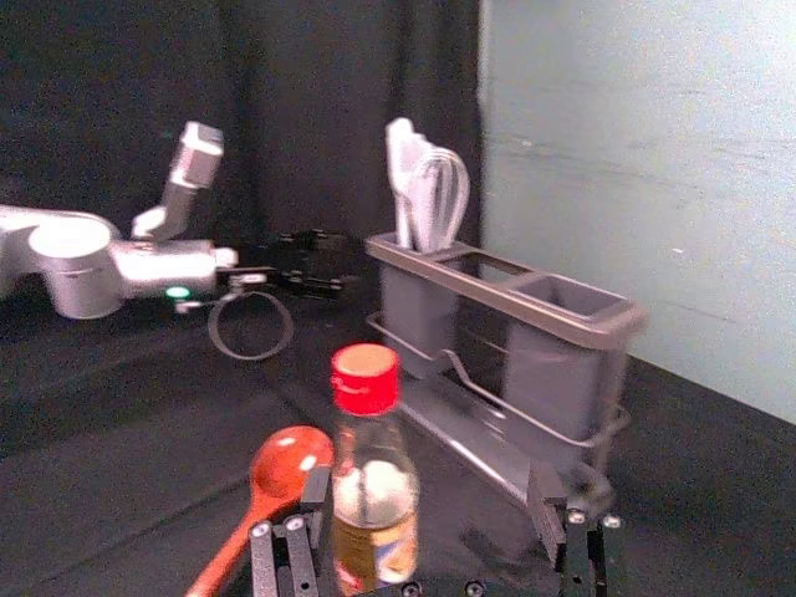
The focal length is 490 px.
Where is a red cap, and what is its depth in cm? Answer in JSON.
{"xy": [366, 370], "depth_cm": 22.2}
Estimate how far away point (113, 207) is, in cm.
83.2
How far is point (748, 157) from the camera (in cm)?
67.8
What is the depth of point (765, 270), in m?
0.696
